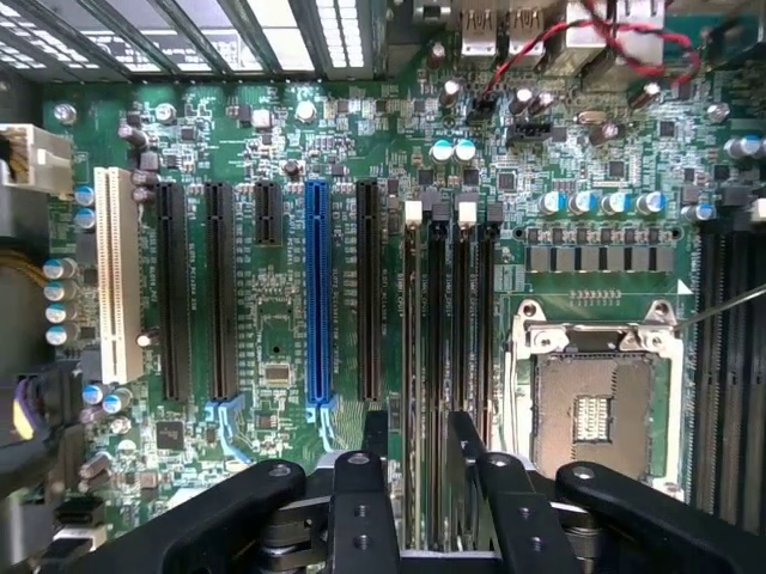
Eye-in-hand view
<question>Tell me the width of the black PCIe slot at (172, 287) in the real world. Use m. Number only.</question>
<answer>0.012</answer>
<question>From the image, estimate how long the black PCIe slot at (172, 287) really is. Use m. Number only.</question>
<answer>0.087</answer>
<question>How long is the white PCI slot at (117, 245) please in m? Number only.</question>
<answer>0.085</answer>
